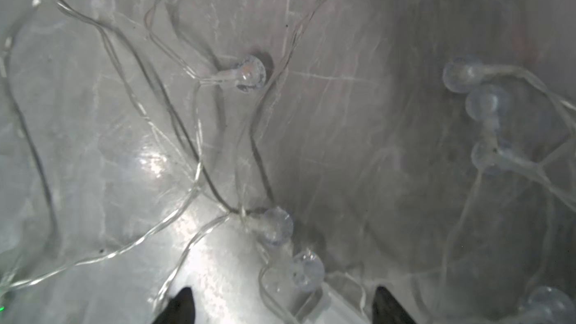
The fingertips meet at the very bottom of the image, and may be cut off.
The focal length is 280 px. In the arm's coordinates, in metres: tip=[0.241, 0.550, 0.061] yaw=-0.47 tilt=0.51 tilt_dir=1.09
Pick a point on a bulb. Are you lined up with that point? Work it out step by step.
Bulb: pixel (305, 269)
Spot straight below the gripper: (276, 258)
Offset right in the image ≈ 0.014 m
Offset up in the image ≈ -0.005 m
Image right, in the arm's axes = (cos(yaw), sin(yaw)) = (cos(-0.47), sin(-0.47)) = (0.892, -0.453)
Image up, in the arm's axes = (-sin(yaw), cos(yaw)) = (0.453, 0.892)
Move = offset right × image right + offset up × image up = 0.014 × (0.892, -0.453) + (-0.005) × (0.453, 0.892) = (0.010, -0.011) m
Goal = tip + move = (0.241, 0.550) + (0.010, -0.011) = (0.251, 0.539) m
Distance to move = √(0.010² + (-0.011)²) = 0.015 m
Lined up (within 0.02 m)? 0.015 < 0.02, so yes
